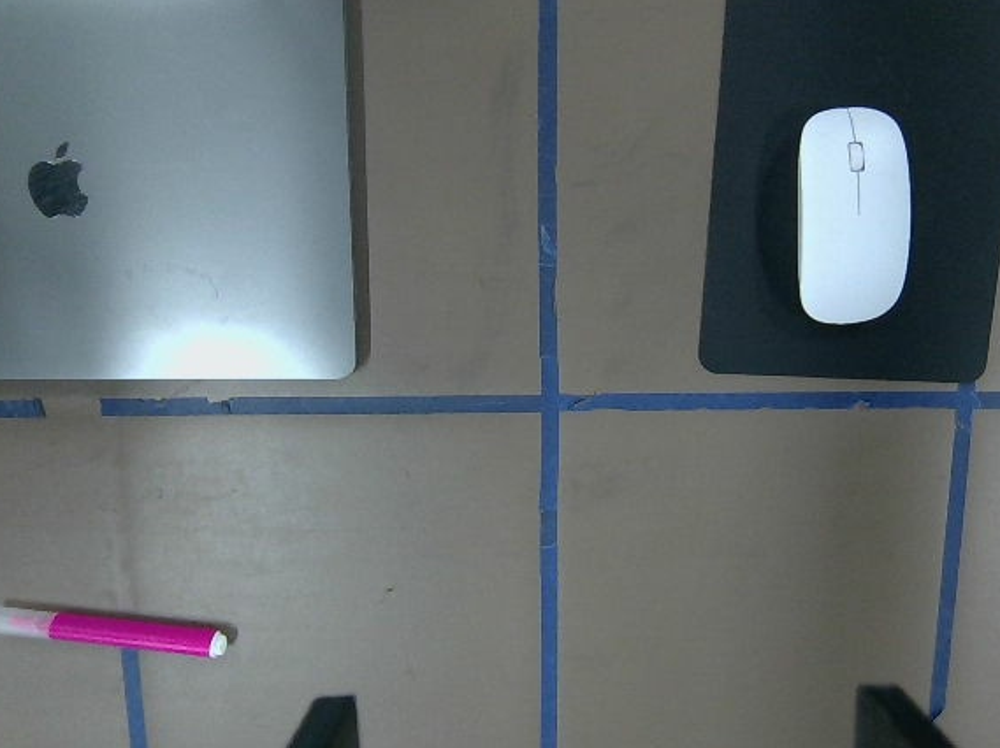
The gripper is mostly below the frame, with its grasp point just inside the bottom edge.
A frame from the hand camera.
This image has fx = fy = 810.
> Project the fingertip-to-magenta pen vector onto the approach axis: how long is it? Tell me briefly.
Estimated 29.9 centimeters.
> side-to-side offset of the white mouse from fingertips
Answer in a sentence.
That's 14.9 centimeters right.
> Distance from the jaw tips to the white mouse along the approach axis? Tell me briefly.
Roughly 27.2 centimeters.
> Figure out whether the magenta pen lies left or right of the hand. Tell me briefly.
The magenta pen? left.
